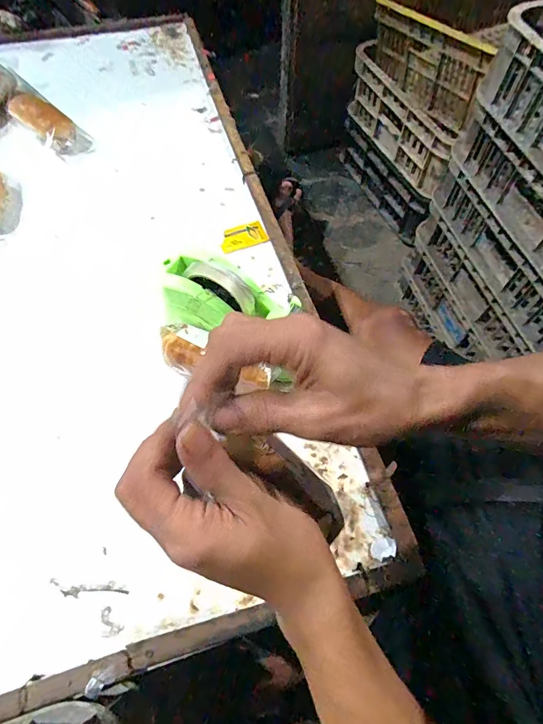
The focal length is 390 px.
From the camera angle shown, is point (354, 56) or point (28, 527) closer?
point (28, 527)

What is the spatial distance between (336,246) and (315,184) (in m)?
0.231

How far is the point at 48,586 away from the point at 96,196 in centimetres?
58.4

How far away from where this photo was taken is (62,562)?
39.1cm

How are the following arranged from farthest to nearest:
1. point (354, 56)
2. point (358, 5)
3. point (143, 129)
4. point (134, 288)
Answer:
1. point (354, 56)
2. point (358, 5)
3. point (143, 129)
4. point (134, 288)

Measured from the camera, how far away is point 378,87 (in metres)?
0.924

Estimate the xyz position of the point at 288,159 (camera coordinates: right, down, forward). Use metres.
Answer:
(0.053, -0.600, 1.190)

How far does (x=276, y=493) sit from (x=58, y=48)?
3.607ft

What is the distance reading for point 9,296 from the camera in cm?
57.3

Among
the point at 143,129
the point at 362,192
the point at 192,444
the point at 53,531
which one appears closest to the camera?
the point at 192,444

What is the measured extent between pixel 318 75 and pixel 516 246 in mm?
777

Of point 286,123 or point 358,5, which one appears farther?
point 286,123

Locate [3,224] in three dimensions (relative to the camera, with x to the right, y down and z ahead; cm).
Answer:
(-40.4, -20.5, 59.7)

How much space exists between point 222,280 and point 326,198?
0.777 metres

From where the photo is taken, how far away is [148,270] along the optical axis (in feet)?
1.953

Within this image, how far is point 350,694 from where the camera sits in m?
0.186

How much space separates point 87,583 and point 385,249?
0.931m

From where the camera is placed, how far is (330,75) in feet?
3.316

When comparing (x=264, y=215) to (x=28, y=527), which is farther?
(x=264, y=215)

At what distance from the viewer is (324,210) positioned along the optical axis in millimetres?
1070

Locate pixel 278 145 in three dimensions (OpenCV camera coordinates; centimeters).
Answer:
(2.3, -64.1, 118.6)

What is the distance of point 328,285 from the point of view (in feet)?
2.512

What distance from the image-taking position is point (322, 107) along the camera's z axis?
108.2 cm
